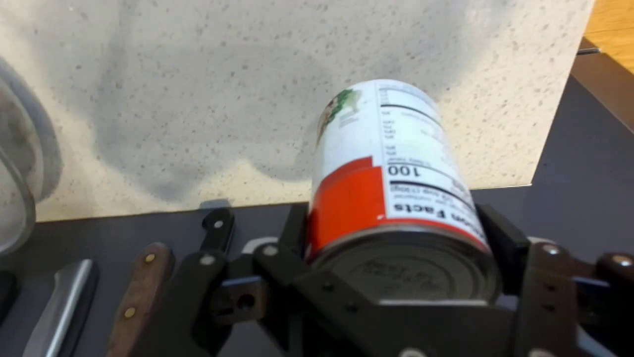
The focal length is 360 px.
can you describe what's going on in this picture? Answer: a black gripper is around a metal can with a red and white label, with its nutrition facts upside down. behind it is a pale speckled surface next to a dark one, with a few handles lying at the lower left. a clear, rounded object is partly visible at the left edge.
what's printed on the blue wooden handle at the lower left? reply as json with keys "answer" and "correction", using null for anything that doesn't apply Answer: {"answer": null, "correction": "the wooden handle at the lower left is brown, not blue"}
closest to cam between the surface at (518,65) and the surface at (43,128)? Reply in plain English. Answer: The surface at (518,65) is nearer the lens.
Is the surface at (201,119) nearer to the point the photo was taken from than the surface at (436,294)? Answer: No.
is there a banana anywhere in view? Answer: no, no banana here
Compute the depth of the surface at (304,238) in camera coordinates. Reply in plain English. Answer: The depth is 14.2 cm.
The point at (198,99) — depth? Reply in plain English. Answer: The camera is 26.2 cm from the point at (198,99).
